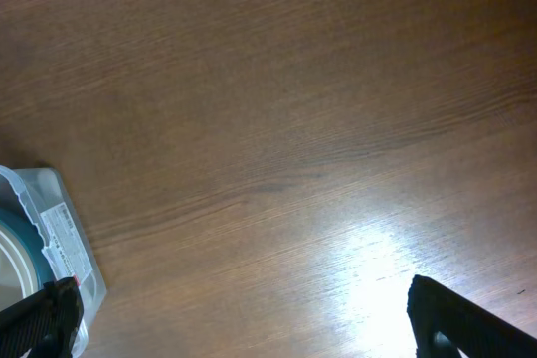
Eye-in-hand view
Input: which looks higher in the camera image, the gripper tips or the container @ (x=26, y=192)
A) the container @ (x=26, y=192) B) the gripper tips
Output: A) the container @ (x=26, y=192)
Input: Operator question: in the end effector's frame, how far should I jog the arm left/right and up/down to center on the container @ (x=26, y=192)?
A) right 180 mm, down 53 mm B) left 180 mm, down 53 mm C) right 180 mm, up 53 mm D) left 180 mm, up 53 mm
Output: B) left 180 mm, down 53 mm
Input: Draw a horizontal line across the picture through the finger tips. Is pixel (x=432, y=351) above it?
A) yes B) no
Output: B) no
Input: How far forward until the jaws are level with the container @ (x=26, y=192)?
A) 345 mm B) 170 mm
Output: B) 170 mm
